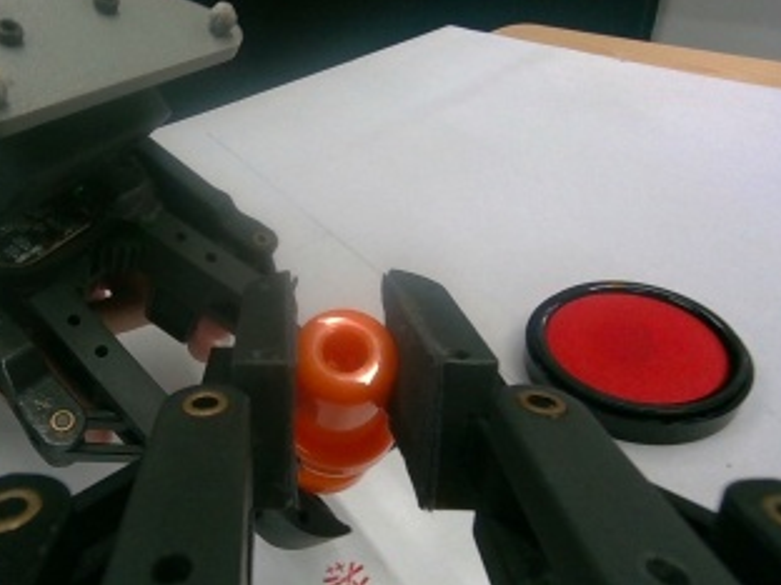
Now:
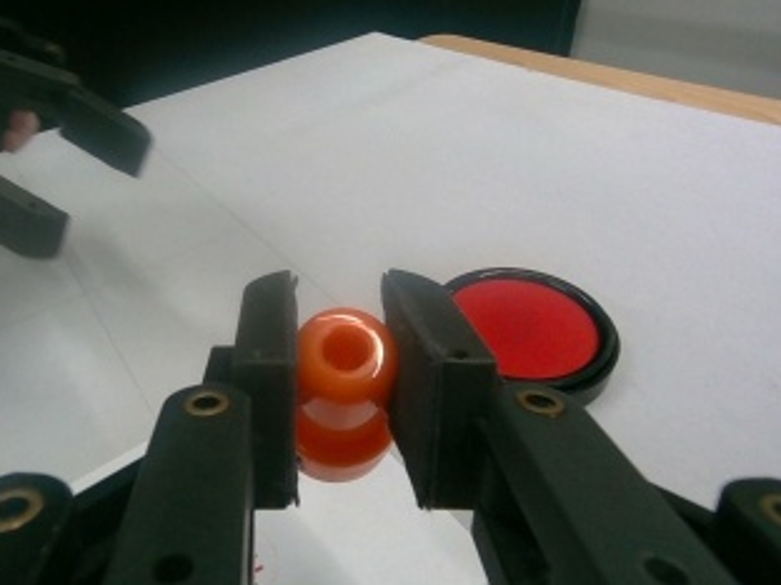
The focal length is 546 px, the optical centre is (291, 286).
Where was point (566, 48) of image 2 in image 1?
[649, 30]
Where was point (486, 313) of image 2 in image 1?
[598, 331]
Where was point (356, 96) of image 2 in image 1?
[435, 95]
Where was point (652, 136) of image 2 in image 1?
[771, 130]
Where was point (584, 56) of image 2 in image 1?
[671, 39]
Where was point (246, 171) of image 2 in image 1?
[327, 176]
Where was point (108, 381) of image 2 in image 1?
hidden
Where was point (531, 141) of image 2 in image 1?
[630, 139]
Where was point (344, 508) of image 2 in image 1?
[456, 534]
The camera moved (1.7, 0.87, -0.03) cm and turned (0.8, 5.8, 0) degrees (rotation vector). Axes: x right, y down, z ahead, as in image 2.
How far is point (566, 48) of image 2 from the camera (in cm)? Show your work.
Same point in image 1: (649, 30)
Lens distortion: small
With the camera's turn undone = (649, 30) rotated by (-0.8, -5.8, 0) degrees = (573, 54)
Shift in x = 573 − 566 = 7 px, too small to triangulate
Depth by eye ≈ 159.2 cm
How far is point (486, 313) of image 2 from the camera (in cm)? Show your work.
Same point in image 1: (598, 331)
Lens distortion: small
With the camera's turn undone = (598, 331) rotated by (-0.8, -5.8, 0) degrees = (529, 336)
Shift in x = 529 − 486 = 43 px
Pixels from centre = 529 − 291 = 238 px
Depth = (focal length × move right − pixels from centre × move ahead) ÷ shift = (546 × 1.7 − 238 × (-0.03)) ÷ 43 = (928.2 − (-7.14)) ÷ 43 = 935.34 ÷ 43 = 21.8 cm
